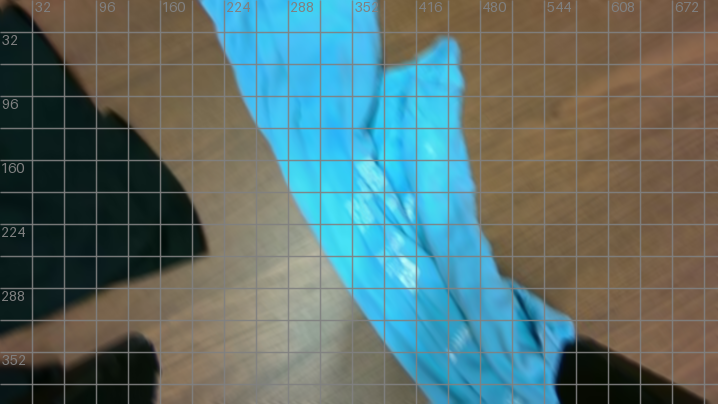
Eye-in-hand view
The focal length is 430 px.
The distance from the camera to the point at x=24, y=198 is 365 mm.
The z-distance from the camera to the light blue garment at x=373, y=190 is 345 mm.
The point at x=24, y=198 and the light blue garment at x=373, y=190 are 301 mm apart.
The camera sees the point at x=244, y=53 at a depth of 379 mm.
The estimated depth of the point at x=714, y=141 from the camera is 357 mm.
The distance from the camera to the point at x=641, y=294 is 337 mm.
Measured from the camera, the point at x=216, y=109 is 377 mm away.
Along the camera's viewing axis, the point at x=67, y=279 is 352 mm out.
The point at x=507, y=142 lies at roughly 363 mm from the camera.
